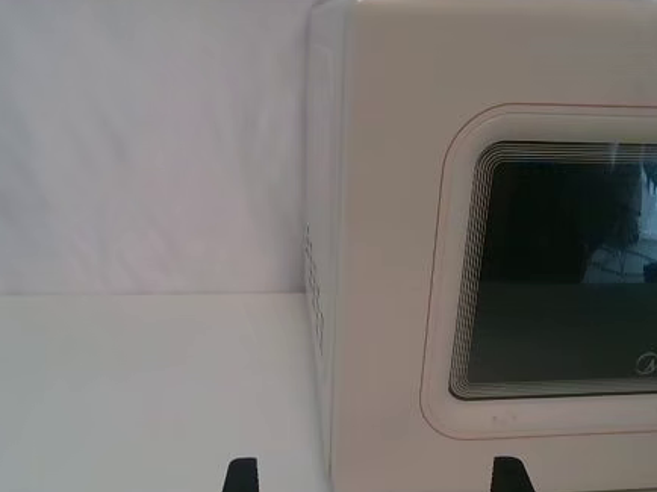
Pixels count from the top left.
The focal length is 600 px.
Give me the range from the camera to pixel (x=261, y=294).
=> 56.4 centimetres.
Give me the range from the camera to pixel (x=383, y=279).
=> 25.3 centimetres.
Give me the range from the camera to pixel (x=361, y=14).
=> 21.7 centimetres.
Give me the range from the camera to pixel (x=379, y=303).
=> 25.6 centimetres.
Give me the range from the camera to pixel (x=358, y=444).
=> 28.2 centimetres.
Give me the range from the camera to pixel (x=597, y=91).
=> 23.1 centimetres.
